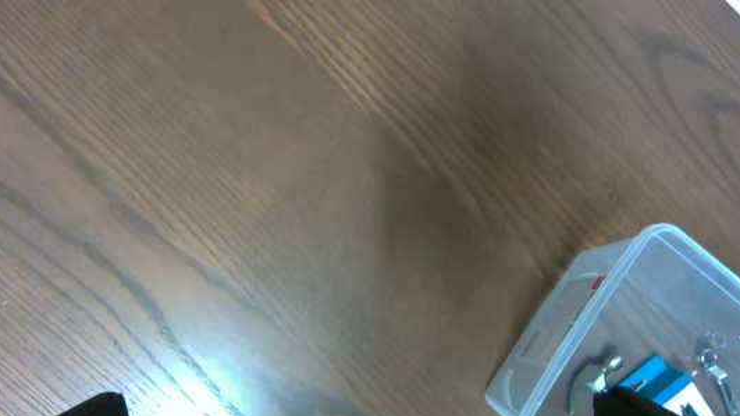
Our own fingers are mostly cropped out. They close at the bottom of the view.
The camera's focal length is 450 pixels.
What distance is the silver wrench seen at (705,355) from the robot's fingertips?
Answer: About 44.5cm
What is the distance that the fingertips are from the container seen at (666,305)?
Answer: About 41.3cm
